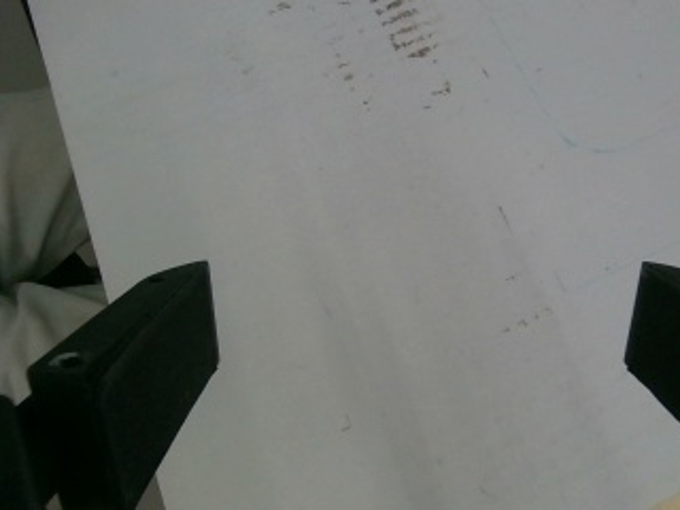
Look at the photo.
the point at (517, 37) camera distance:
32.1 centimetres.
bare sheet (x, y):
(417, 266)
